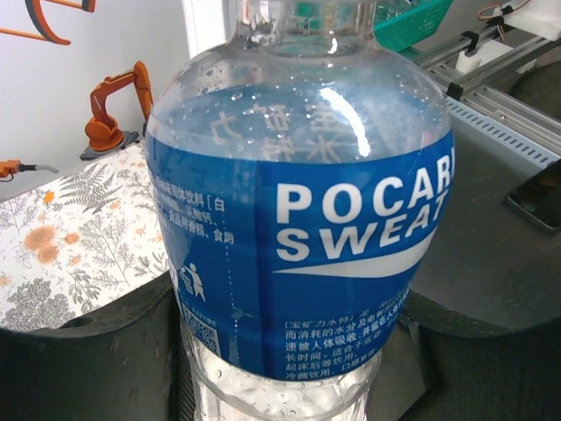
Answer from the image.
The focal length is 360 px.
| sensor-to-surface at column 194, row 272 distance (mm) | 63 |
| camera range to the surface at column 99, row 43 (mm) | 596 |
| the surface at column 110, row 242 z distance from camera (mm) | 534 |
